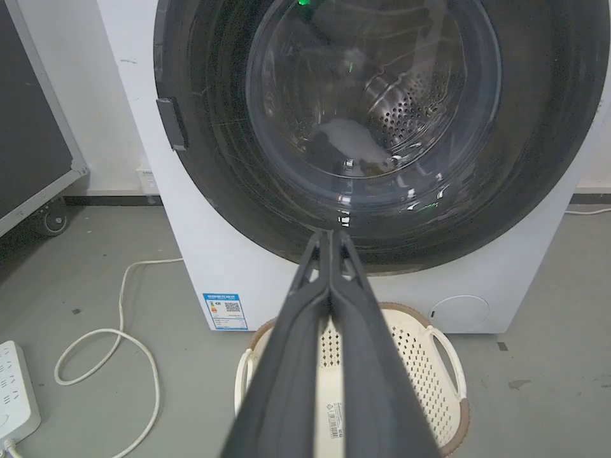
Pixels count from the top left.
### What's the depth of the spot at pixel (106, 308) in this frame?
81.3 cm

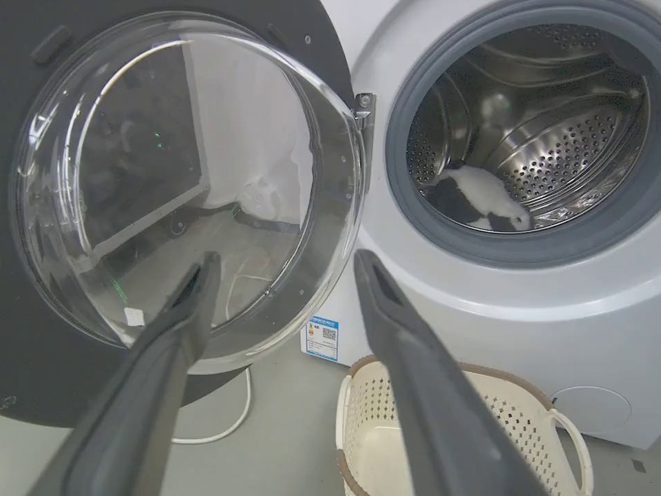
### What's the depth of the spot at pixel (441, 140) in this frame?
81.3 cm

